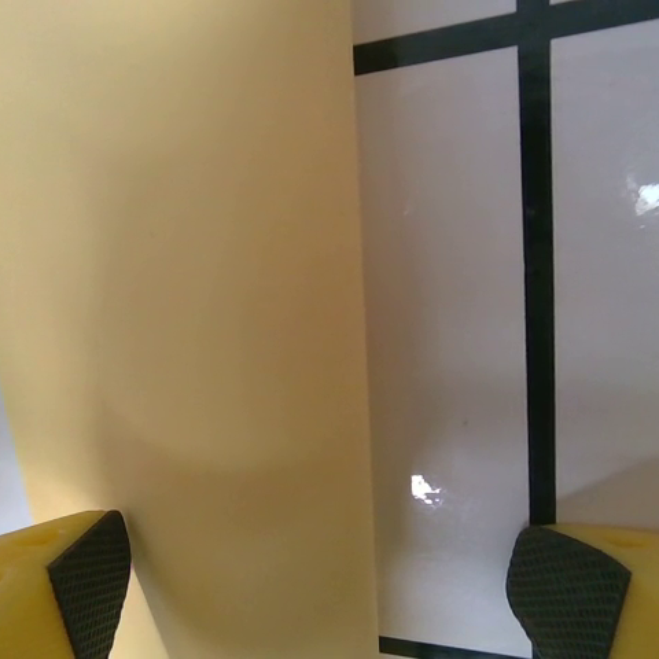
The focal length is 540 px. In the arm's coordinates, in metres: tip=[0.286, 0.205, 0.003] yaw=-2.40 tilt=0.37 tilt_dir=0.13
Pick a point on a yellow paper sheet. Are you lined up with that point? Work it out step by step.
Yellow paper sheet: at (150, 154)
Where the gripper would land: (334, 535)
Gap right in the picture ≈ -0.023 m
Gap up in the picture ≈ 0.063 m
Picture right, in the arm's axes = (cos(yaw), sin(yaw)) = (cos(-2.40), sin(-2.40)) = (-0.737, -0.675)
Picture up, in the arm's axes = (-sin(yaw), cos(yaw)) = (0.675, -0.737)
Move = gap right · picture right + gap up · picture up = -0.023 · (-0.737, -0.675) + 0.063 · (0.675, -0.737) = (0.059, -0.031) m
Goal = tip + move = (0.286, 0.205) + (0.059, -0.031) = (0.345, 0.174) m
Length of the move = √(0.059² + (-0.031)²) = 0.067 m
Lined up (within 0.02 m)? 0.067 ≥ 0.02, so no
